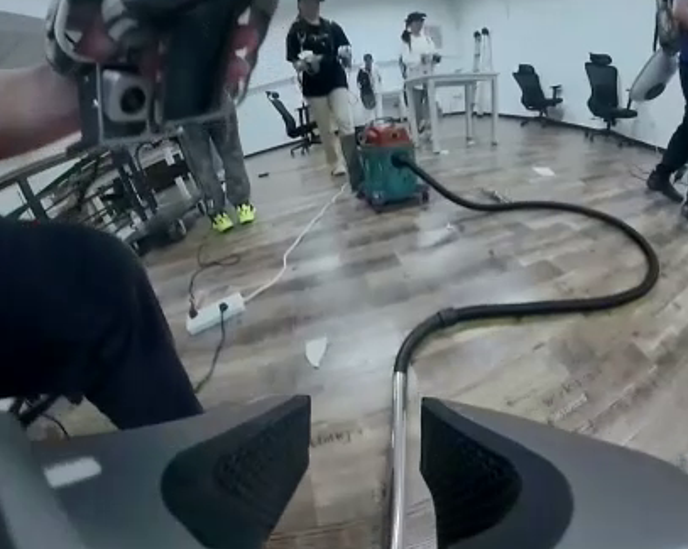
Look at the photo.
(1) I want to know how far the metal tube at (396,495) is from the camera. Not visible? Then just say "N/A".
Solution: It's 0.348 metres away.
(2) Find the vacuum cleaner and give the pixel. Not visible? Then just say "N/A".
Solution: (381,171)
(3) Is the distance from the camera to point (154,174) smaller than the distance from the camera to point (234,135)?
Solution: No
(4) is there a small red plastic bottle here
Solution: No
